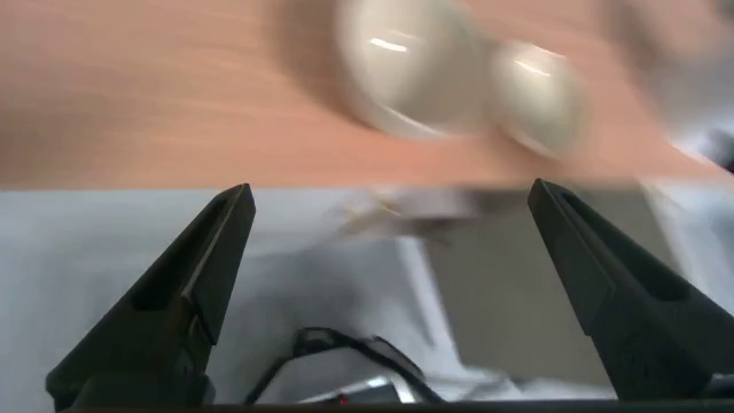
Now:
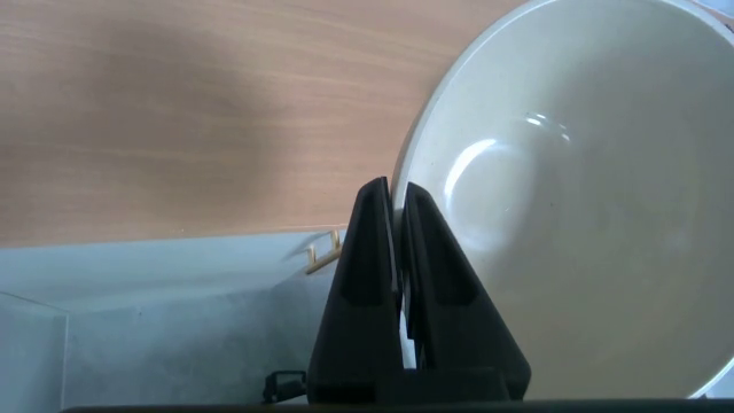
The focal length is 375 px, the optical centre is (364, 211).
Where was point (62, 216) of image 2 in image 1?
[158, 164]
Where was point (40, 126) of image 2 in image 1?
[134, 81]
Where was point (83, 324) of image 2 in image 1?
[123, 283]
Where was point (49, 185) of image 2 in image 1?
[146, 136]
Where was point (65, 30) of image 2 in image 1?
out of view
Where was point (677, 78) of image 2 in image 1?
out of view
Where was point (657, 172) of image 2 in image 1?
out of view
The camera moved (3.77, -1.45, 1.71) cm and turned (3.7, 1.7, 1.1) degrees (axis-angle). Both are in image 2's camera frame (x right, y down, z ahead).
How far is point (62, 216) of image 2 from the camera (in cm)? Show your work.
Same point in image 1: (158, 164)
Lens distortion: small
With the camera's turn undone = (158, 164) rotated by (-3.7, -1.7, -1.1) degrees = (144, 192)
Parallax in x = 144 - 62 = 82 px
Pixels from centre = 144 - 364 = -220 px
Depth = (focal length × move right - pixels from centre × move ahead) / parallax = (375 × 3.77 - (-220) × 1.71) / 82 = (1413.75 - (-376.2)) / 82 = 1789.95 / 82 = 21.8 cm
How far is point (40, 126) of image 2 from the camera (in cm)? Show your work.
Same point in image 1: (134, 81)
Lens distortion: small
With the camera's turn undone = (134, 81) rotated by (-3.7, -1.7, -1.1) degrees = (121, 110)
Parallax in x = 121 - 40 = 81 px
Pixels from centre = 121 - 364 = -243 px
Depth = (focal length × move right - pixels from centre × move ahead) / parallax = (375 × 3.77 - (-243) × 1.71) / 81 = (1413.75 - (-415.53)) / 81 = 1829.28 / 81 = 22.6 cm
